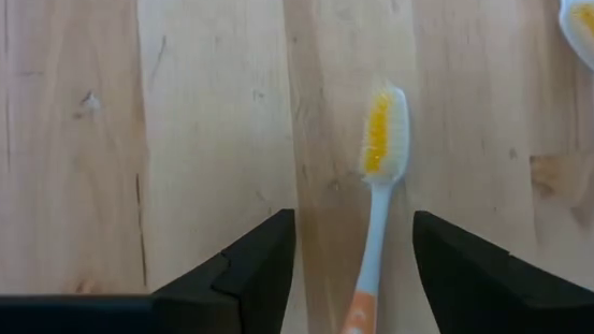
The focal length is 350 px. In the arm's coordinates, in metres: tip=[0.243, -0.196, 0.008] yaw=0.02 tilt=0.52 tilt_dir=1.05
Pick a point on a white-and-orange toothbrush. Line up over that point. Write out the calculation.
White-and-orange toothbrush: at (375, 199)
Going straight down, the gripper lands at: (348, 222)
Error right in the picture ~ 0.009 m
Error up in the picture ~ 0.008 m
Picture right, in the arm's axes = (cos(yaw), sin(yaw)) = (cos(0.02), sin(0.02)) = (1.000, 0.020)
Picture up, in the arm's axes = (-sin(yaw), cos(yaw)) = (-0.020, 1.000)
Move = error right * picture right + error up * picture up = 0.009 * (1.000, 0.020) + 0.008 * (-0.020, 1.000) = (0.009, 0.008) m
Target = tip + move = (0.243, -0.196) + (0.009, 0.008) = (0.252, -0.188) m
Distance to move = sqrt(0.009**2 + 0.008**2) = 0.012 m
Lined up to begin with (within 0.02 m)? 0.012 < 0.02, so yes
